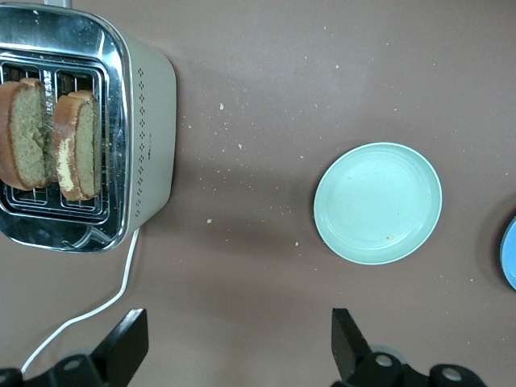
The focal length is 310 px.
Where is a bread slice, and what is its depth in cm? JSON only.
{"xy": [76, 116], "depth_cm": 26.8}
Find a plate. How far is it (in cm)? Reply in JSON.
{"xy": [379, 201], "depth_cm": 50.1}
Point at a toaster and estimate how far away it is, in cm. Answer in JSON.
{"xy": [70, 48], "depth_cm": 28.7}
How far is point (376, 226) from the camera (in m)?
0.51
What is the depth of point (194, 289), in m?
0.55
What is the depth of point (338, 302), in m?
0.56
